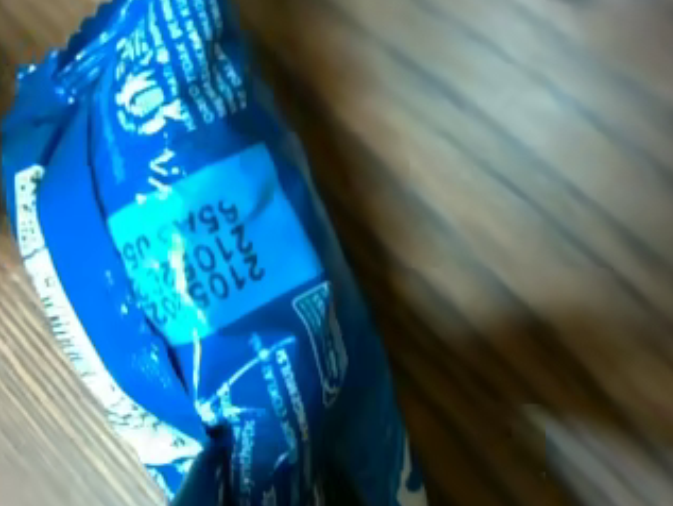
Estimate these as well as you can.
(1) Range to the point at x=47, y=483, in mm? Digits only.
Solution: 164
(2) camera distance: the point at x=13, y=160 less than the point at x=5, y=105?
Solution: yes
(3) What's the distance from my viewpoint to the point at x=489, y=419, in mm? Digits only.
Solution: 108
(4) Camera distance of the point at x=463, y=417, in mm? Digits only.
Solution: 110
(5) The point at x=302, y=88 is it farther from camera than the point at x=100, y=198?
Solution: yes
